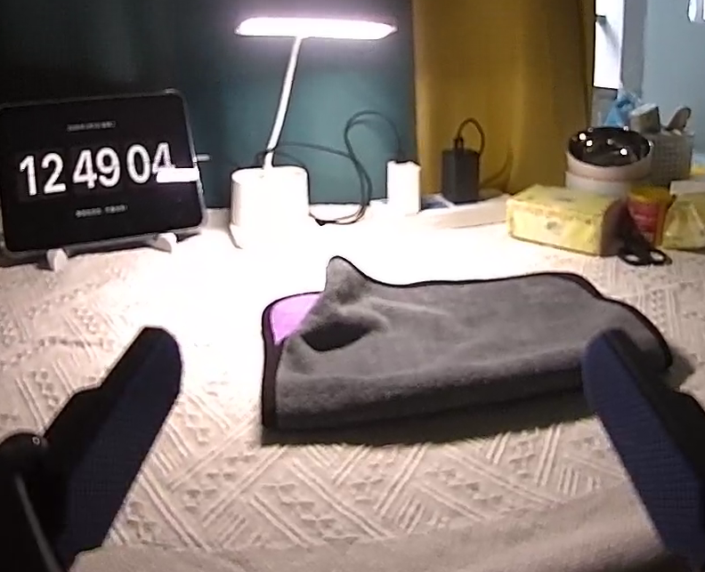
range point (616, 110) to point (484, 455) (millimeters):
613
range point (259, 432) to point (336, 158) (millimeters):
442
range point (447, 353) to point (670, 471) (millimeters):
325
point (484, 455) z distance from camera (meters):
0.31
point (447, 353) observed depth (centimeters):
40
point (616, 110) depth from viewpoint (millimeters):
707
